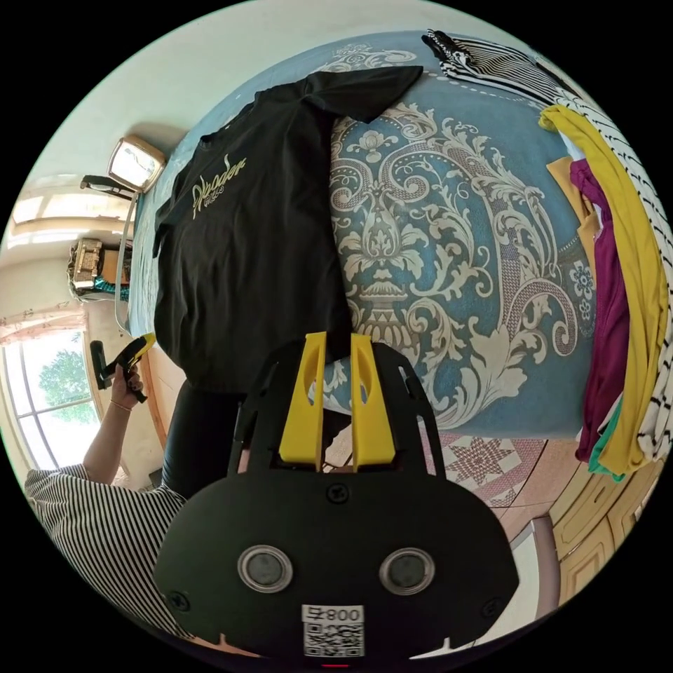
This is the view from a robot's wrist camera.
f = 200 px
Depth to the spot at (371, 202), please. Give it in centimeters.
Around 20.1 cm.

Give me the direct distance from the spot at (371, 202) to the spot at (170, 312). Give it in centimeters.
Just about 59.5 cm.

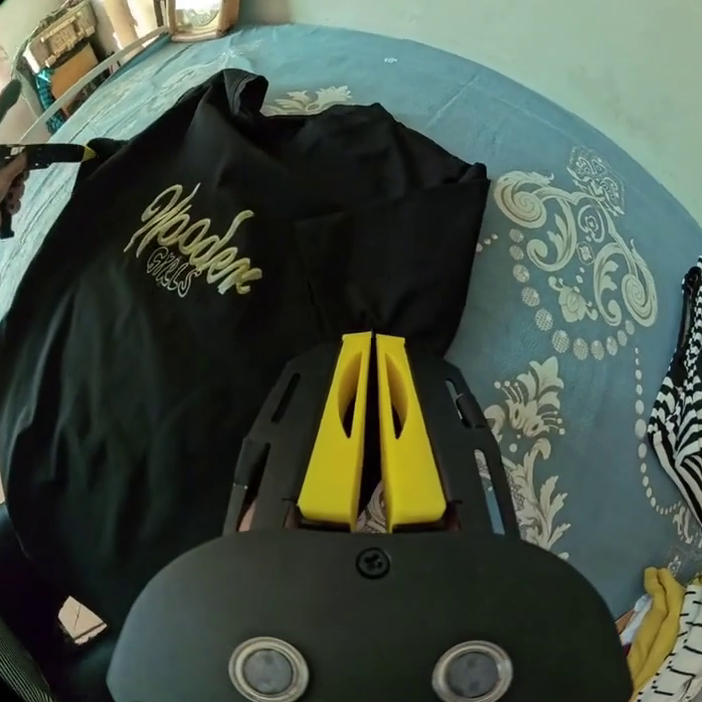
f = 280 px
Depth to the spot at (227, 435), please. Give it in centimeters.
Around 22.4 cm.

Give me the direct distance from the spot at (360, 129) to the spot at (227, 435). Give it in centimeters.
Just about 38.8 cm.

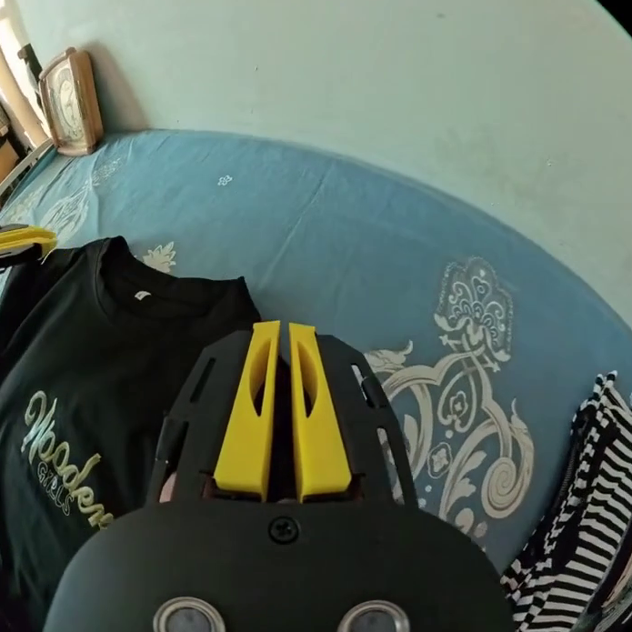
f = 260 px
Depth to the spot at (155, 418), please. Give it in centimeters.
Around 22.7 cm.

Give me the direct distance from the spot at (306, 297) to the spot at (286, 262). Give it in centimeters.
Just about 5.7 cm.

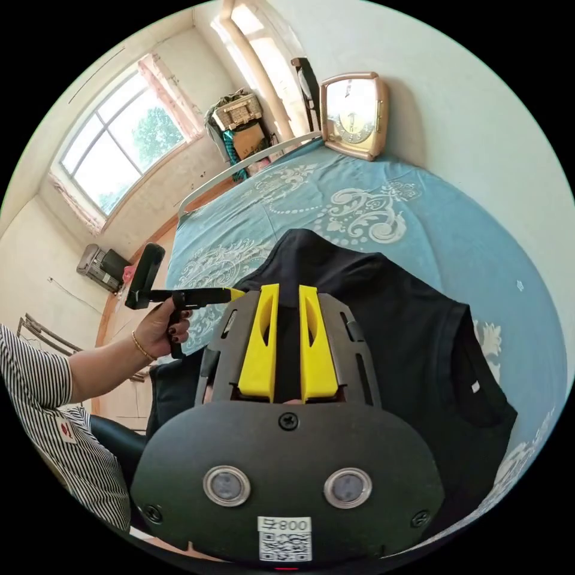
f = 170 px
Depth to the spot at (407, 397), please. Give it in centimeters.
Around 19.7 cm.

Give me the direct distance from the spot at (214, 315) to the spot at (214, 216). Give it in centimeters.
Just about 56.0 cm.

